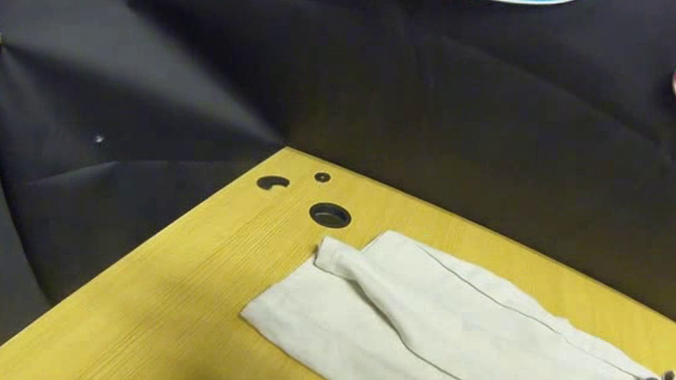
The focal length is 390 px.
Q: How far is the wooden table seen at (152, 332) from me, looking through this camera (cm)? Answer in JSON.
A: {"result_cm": 27.8}
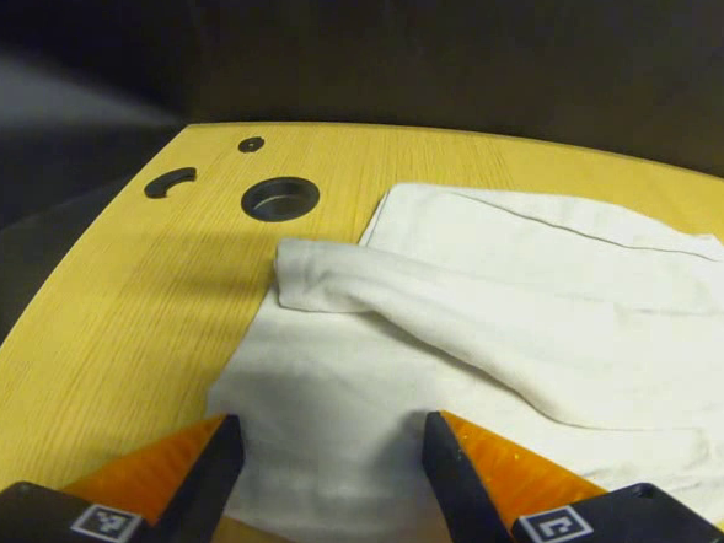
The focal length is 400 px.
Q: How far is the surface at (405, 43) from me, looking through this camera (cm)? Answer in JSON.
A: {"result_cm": 25.2}
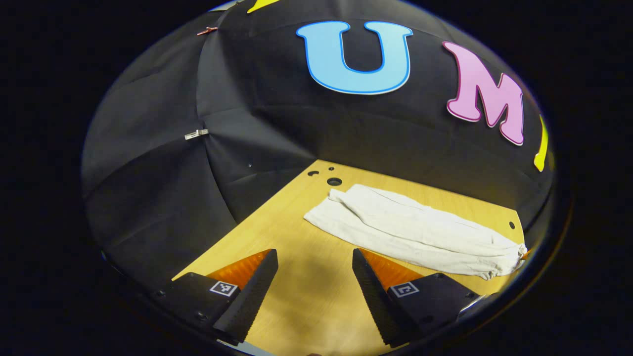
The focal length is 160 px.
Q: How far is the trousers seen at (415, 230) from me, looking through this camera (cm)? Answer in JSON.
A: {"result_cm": 34.6}
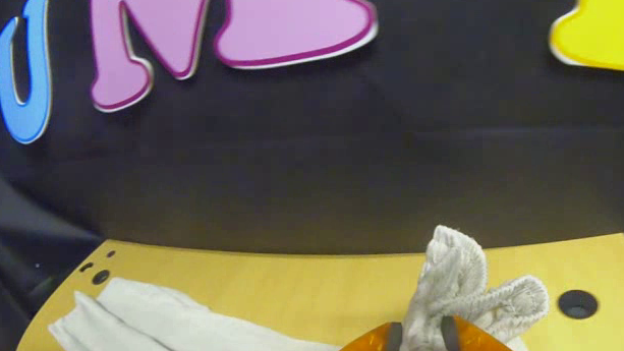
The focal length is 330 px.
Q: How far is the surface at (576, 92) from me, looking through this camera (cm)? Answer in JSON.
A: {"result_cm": 23.1}
